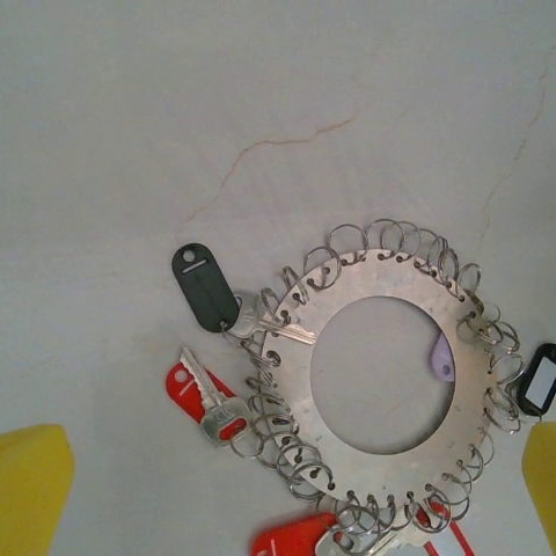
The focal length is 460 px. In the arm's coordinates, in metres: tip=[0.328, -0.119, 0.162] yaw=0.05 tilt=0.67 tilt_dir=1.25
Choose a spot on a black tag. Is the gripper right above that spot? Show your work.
Black tag: pixel (211, 298)
Spot straight below the gripper: (220, 394)
Offset right in the picture ≈ -0.006 m
Offset up in the picture ≈ 0.048 m
Picture right, in the arm's axes = (cos(yaw), sin(yaw)) = (cos(0.05), sin(0.05)) = (0.999, 0.050)
Picture up, in the arm's axes = (-sin(yaw), cos(yaw)) = (-0.050, 0.999)
Move = offset right × picture right + offset up × picture up = -0.006 × (0.999, 0.050) + 0.048 × (-0.050, 0.999) = (-0.008, 0.048) m
Target = tip + move = (0.328, -0.119) + (-0.008, 0.048) = (0.320, -0.071) m
Distance to move = √((-0.008)² + 0.048²) = 0.049 m
Lined up (within 0.02 m)? 0.049 ≥ 0.02, so no
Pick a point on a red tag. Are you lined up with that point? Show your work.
Red tag: pixel (182, 390)
Spot straight below the gripper: (220, 394)
Offset right in the picture ≈ -0.019 m
Offset up in the picture ≈ 0.002 m
Picture right, in the arm's axes = (cos(yaw), sin(yaw)) = (cos(0.05), sin(0.05)) = (0.999, 0.050)
Picture up, in the arm's axes = (-sin(yaw), cos(yaw)) = (-0.050, 0.999)
Move = offset right × picture right + offset up × picture up = -0.019 × (0.999, 0.050) + 0.002 × (-0.050, 0.999) = (-0.019, 0.001) m
Target = tip + move = (0.328, -0.119) + (-0.019, 0.001) = (0.309, -0.118) m
Distance to move = √((-0.019)² + 0.001²) = 0.019 m
Lined up (within 0.02 m)? 0.019 < 0.02, so yes
